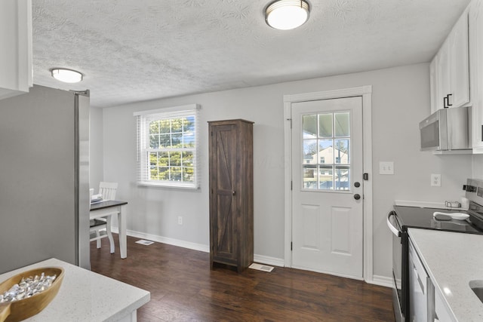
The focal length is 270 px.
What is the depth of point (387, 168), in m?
2.86
